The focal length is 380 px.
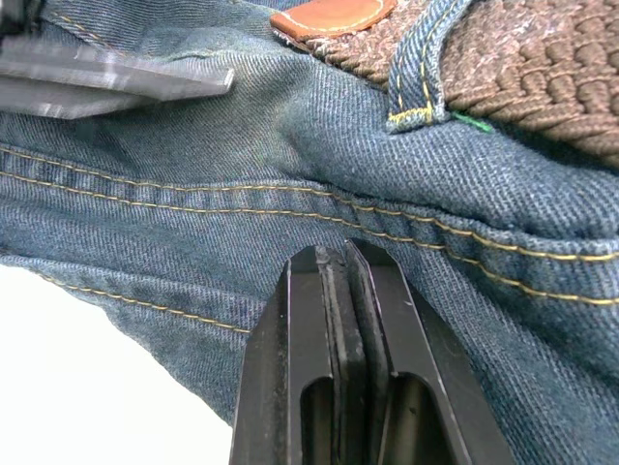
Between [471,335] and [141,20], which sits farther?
[141,20]

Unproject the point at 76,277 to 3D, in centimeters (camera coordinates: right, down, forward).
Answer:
(-7.1, 1.5, 11.3)

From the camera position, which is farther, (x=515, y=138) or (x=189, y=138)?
(x=189, y=138)

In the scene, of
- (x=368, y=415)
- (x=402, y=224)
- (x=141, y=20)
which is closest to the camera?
(x=368, y=415)

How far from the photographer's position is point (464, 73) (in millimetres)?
82

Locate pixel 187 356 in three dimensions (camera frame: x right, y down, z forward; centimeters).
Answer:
(-3.4, 3.5, 10.4)

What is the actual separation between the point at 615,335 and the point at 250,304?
0.255ft

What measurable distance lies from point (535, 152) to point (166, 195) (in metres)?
0.097

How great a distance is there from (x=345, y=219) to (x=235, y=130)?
43mm

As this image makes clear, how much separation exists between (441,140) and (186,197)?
0.074 m

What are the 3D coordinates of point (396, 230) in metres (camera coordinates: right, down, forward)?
(0.020, 0.000, 0.087)

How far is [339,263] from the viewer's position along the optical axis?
0.257ft

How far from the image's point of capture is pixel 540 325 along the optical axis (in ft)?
0.233

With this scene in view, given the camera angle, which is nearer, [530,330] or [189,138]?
[530,330]

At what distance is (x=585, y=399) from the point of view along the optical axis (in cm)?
7.0

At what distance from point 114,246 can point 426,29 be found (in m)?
0.103

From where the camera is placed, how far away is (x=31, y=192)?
0.389 ft

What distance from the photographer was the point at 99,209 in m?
0.116

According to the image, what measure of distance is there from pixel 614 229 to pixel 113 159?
12.9 cm

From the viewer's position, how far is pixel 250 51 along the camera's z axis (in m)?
0.111

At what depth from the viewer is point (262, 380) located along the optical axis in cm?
5.6

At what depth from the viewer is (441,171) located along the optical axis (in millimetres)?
77

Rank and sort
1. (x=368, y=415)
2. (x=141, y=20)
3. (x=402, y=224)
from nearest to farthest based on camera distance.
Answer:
(x=368, y=415)
(x=402, y=224)
(x=141, y=20)
